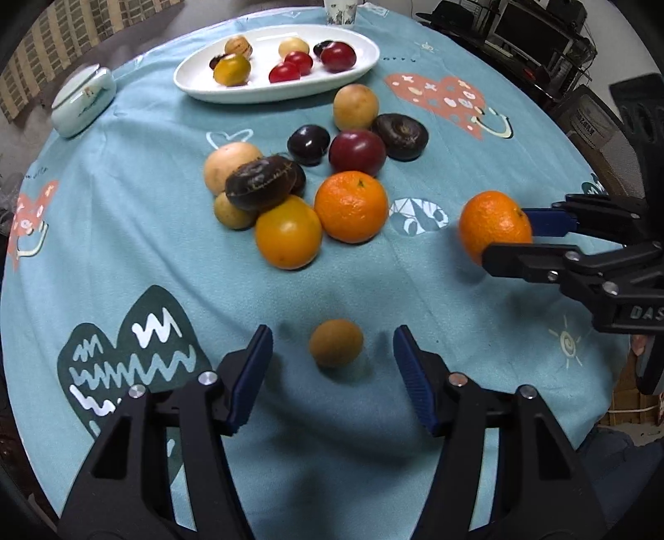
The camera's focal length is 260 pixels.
Q1. If you removed whichever of the worktop at column 436, row 291 or the small brown fruit at column 335, row 343 is further left in the image, which would remain?
A1. the worktop

Q2. In the camera image, the worktop at column 436, row 291 is absent from which side of the small brown fruit at column 335, row 343: left or right?
A2. left

